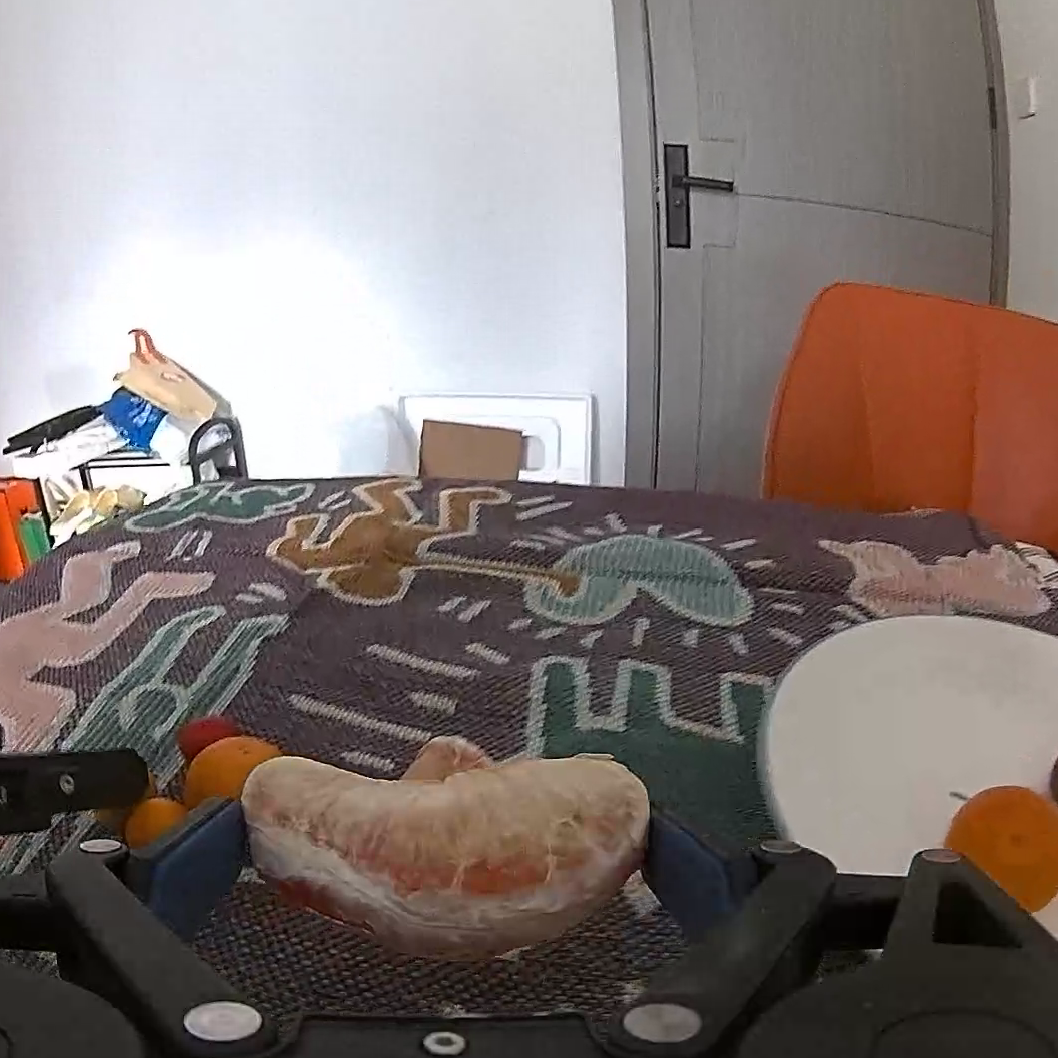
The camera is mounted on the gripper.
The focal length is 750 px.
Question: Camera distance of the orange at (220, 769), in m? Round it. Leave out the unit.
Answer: 0.23

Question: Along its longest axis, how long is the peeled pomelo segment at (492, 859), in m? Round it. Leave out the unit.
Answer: 0.07

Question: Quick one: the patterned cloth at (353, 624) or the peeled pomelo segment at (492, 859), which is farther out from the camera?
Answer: patterned cloth

